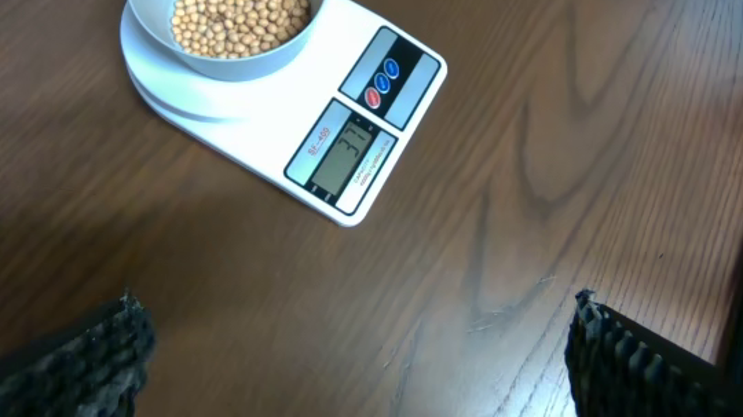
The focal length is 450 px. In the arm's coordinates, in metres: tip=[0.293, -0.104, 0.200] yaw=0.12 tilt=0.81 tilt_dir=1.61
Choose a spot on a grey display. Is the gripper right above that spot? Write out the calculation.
Grey display: at (350, 152)
Where the gripper would land: (334, 332)
Error right in the image ≈ 0.006 m
Error up in the image ≈ 0.118 m
Image right, in the arm's axes = (cos(yaw), sin(yaw)) = (cos(0.12), sin(0.12)) = (0.993, 0.120)
Image up, in the arm's axes = (-sin(yaw), cos(yaw)) = (-0.120, 0.993)
Move = error right × image right + error up × image up = 0.006 × (0.993, 0.120) + 0.118 × (-0.120, 0.993) = (-0.008, 0.118) m
Target = tip + move = (0.293, -0.104) + (-0.008, 0.118) = (0.285, 0.014) m
Distance to move = √((-0.008)² + 0.118²) = 0.118 m
Lined up (within 0.02 m)? 0.118 ≥ 0.02, so no
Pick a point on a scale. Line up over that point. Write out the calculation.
Scale: at (350, 35)
Where the gripper would land: (334, 332)
Error right in the image ≈ 0.004 m
Error up in the image ≈ 0.210 m
Image right, in the arm's axes = (cos(yaw), sin(yaw)) = (cos(0.12), sin(0.12)) = (0.993, 0.120)
Image up, in the arm's axes = (-sin(yaw), cos(yaw)) = (-0.120, 0.993)
Move = error right × image right + error up × image up = 0.004 × (0.993, 0.120) + 0.210 × (-0.120, 0.993) = (-0.021, 0.209) m
Target = tip + move = (0.293, -0.104) + (-0.021, 0.209) = (0.272, 0.105) m
Distance to move = √((-0.021)² + 0.209²) = 0.210 m
Lined up already (within 0.02 m)? 0.210 ≥ 0.02, so no
